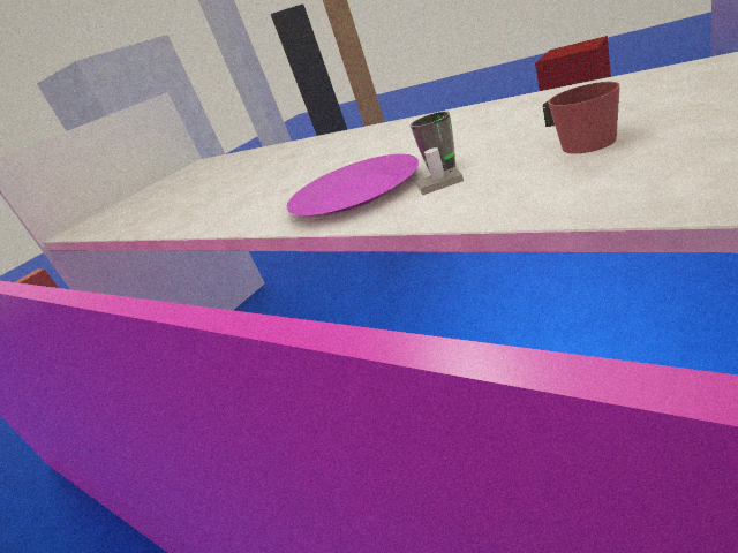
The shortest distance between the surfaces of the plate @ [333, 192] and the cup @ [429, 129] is 1.1 centimetres.
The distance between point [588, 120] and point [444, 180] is 21.7 centimetres.
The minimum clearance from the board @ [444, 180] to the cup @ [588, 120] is 15.0 centimetres.
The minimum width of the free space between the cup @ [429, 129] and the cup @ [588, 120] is 15.2 centimetres.
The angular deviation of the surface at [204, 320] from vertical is 90°.
